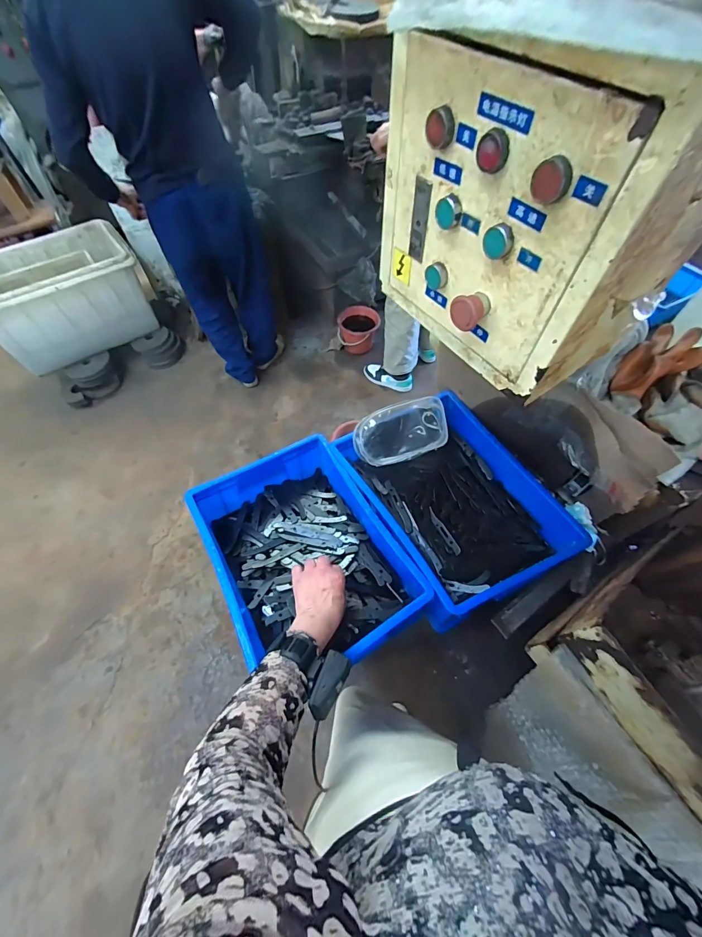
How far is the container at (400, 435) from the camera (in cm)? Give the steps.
Edge pixels: (353, 444), (446, 421)
True size ~ 20.2 cm
Apparent size = sqrt((446 - 353)**2 + (444 - 421)**2) = 96 px
Focal length ~ 360 px
Depth = focal length * true size / apparent size = 360 * 20.2 / 96 = 75.8 cm
